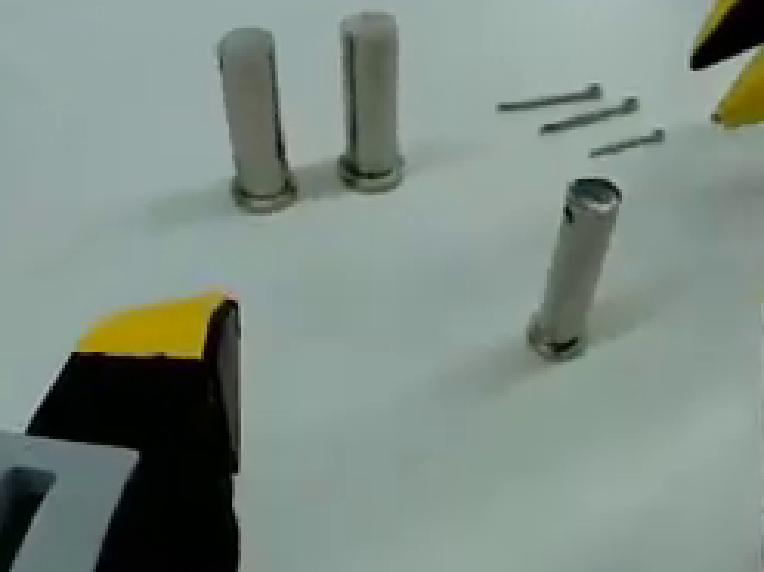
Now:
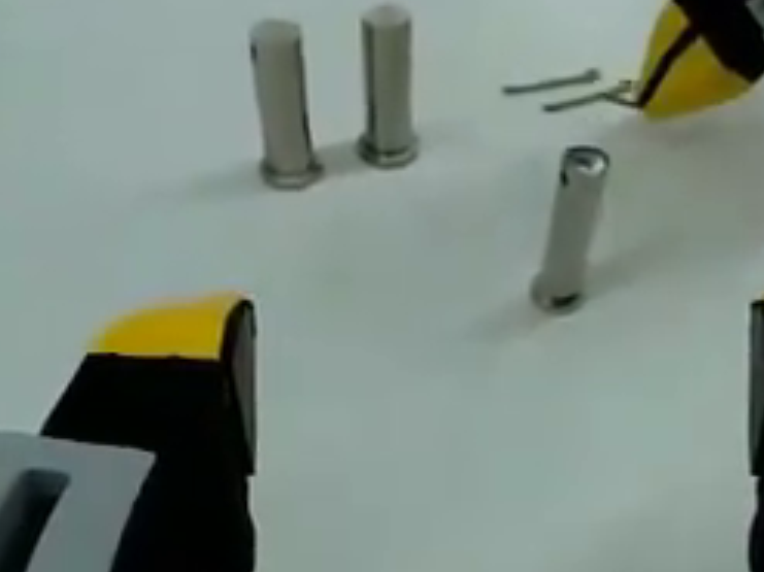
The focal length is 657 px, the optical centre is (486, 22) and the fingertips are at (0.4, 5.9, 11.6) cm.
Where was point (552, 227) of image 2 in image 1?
[553, 267]
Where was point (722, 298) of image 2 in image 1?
[727, 341]
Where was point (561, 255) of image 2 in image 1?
[562, 297]
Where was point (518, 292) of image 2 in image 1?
[512, 334]
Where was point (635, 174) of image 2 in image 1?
[642, 213]
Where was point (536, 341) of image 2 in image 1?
[532, 386]
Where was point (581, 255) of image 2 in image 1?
[584, 299]
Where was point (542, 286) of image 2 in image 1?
[540, 329]
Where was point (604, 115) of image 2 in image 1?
[609, 137]
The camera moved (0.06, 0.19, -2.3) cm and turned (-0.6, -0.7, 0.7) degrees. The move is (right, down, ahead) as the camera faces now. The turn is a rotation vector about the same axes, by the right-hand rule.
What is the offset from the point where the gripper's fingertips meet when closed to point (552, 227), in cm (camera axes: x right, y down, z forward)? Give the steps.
Match in image 1: (553, 267)
Lens distortion: too large to triangulate
Depth ≈ 19.2 cm
Right of the camera ≈ 2.0 cm
Down from the camera ≈ 6.2 cm
From the fingertips = (right, down, depth) − fingertips = (2.0, 6.2, 19.2) − (0.4, 5.9, 11.6) = (1.6, 0.3, 7.6) cm
Between the fingers? no
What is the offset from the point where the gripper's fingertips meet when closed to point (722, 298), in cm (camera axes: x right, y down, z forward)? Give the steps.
Match in image 1: (727, 341)
Lens distortion: too large to triangulate
Depth ≈ 21.1 cm
Right of the camera ≈ 8.5 cm
Down from the camera ≈ 9.9 cm
From the fingertips = (right, down, depth) − fingertips = (8.5, 9.9, 21.1) − (0.4, 5.9, 11.6) = (8.1, 4.0, 9.5) cm
Between the fingers? no
